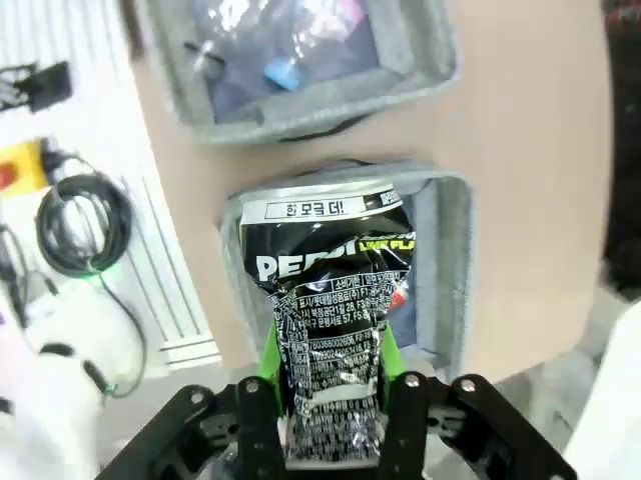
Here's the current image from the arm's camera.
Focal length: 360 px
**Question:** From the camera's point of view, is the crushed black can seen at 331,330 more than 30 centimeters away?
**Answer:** No

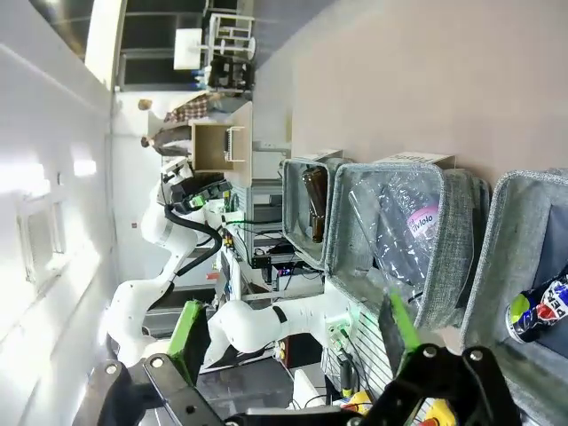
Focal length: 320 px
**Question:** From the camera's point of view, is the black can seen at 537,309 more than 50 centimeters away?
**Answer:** No

